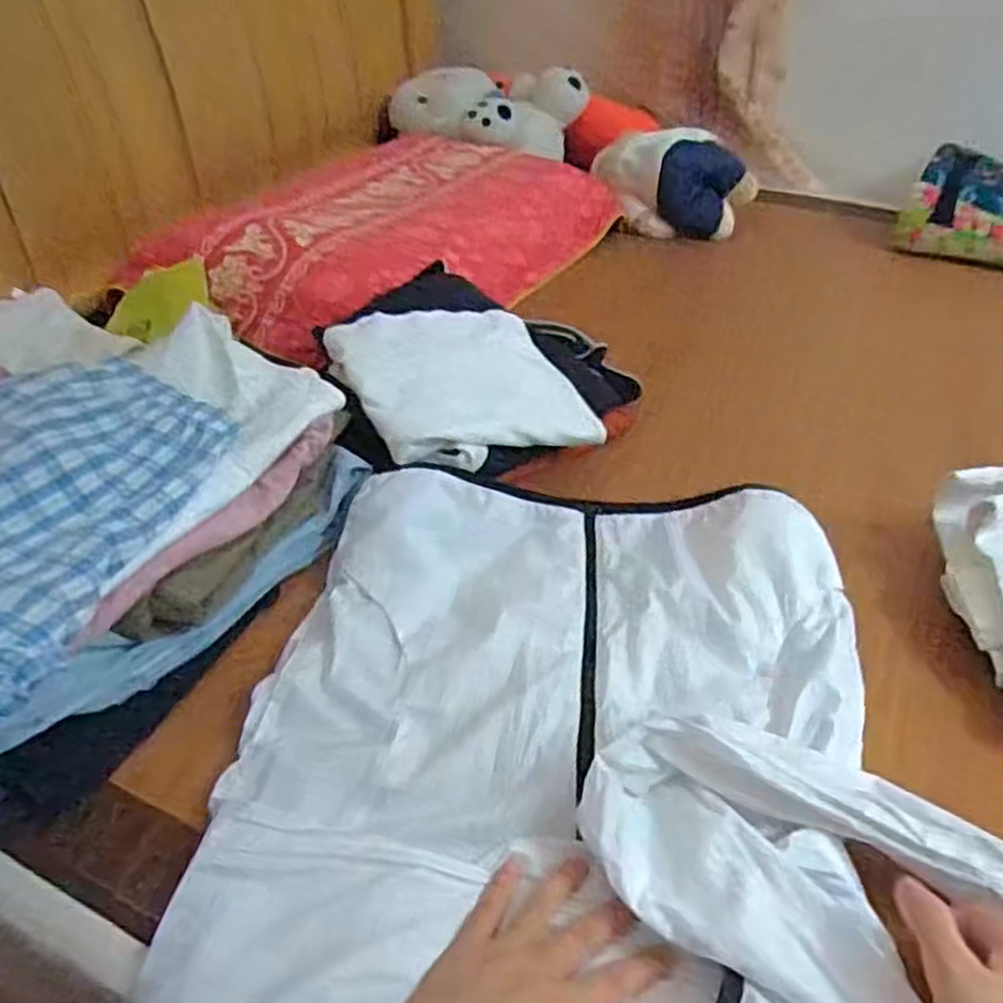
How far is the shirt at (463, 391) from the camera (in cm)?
74.4
